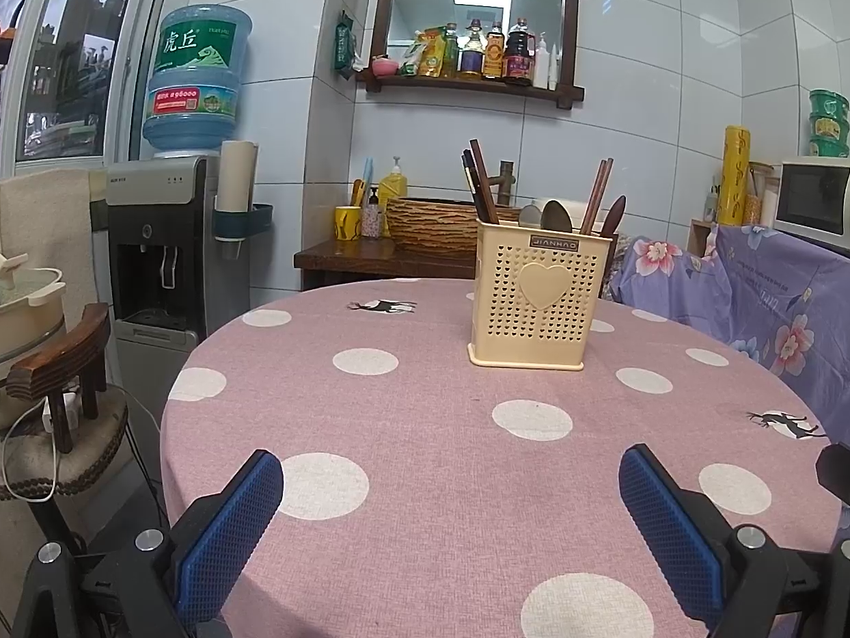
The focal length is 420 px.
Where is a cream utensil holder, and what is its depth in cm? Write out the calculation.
Position in the image: (539, 297)
Opposite edges: (474, 293), (595, 306)
Size in pixels = √((595 - 474)² + (306 - 293)²) = 122 px
True size ≈ 13.5 cm
Distance from the camera = focal length × true size / size in pixels = 420 × 13.5 / 122 = 46.5 cm
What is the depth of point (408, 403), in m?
0.369
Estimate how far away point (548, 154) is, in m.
1.336
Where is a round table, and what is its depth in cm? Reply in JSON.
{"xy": [450, 488], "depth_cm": 26.6}
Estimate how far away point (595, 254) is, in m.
0.421
